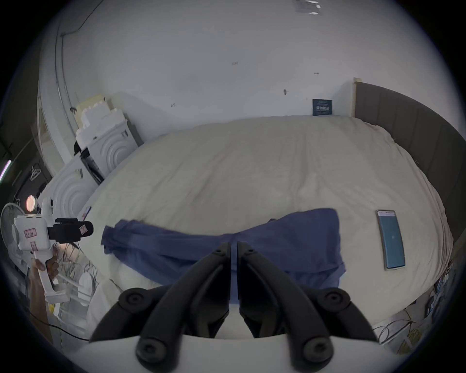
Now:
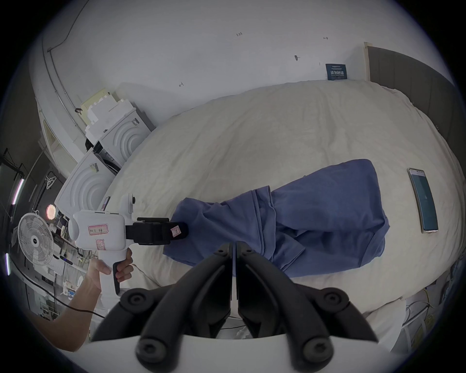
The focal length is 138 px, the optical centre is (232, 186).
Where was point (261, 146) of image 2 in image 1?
[235, 185]
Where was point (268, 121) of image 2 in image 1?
[246, 159]
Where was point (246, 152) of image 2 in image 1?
[221, 190]
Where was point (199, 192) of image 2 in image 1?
[175, 224]
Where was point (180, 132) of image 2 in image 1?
[164, 156]
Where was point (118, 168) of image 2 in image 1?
[102, 178]
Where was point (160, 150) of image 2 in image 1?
[143, 170]
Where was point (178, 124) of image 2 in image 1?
[164, 146]
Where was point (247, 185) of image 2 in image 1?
[218, 223]
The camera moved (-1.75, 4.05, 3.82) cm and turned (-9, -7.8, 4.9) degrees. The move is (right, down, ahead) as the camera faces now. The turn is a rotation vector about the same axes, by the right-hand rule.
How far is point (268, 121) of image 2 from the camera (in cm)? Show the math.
Match in image 1: (246, 159)
Lens distortion: too large to triangulate
Depth ≈ 43.5 cm
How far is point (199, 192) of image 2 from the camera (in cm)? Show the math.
Match in image 1: (175, 224)
Lens distortion: too large to triangulate
Depth ≈ 34.4 cm
